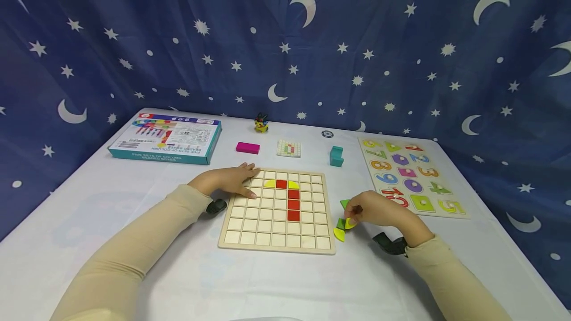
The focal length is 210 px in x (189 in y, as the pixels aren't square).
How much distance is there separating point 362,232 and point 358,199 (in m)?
0.105

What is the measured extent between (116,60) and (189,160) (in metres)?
0.350

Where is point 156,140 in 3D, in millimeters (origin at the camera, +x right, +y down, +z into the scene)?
(-319, -55, 528)

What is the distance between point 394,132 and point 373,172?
0.258 metres

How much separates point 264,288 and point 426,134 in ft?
2.464

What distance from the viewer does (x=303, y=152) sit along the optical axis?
617mm

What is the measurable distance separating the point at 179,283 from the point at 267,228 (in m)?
0.173

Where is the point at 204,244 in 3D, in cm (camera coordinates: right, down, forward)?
(-14.8, 17.0, 39.1)

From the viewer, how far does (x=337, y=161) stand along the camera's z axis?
59.2cm

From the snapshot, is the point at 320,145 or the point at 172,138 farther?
the point at 320,145

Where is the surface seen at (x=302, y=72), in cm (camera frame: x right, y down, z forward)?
(4.7, -26.8, 58.2)

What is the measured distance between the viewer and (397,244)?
1.210 ft

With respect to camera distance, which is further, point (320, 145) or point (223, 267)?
point (320, 145)

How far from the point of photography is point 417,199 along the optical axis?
1.743 ft

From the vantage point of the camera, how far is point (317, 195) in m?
0.503

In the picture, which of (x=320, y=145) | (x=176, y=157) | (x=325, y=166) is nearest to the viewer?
(x=176, y=157)

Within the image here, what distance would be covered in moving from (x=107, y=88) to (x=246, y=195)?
495 millimetres

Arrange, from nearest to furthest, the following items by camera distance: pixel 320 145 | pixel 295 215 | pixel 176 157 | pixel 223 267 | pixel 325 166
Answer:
pixel 223 267, pixel 295 215, pixel 176 157, pixel 325 166, pixel 320 145

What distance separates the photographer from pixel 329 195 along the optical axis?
1.671 ft

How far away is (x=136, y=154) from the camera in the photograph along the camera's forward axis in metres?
0.504

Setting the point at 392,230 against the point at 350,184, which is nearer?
the point at 392,230

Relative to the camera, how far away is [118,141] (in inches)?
20.19

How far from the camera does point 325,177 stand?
551mm
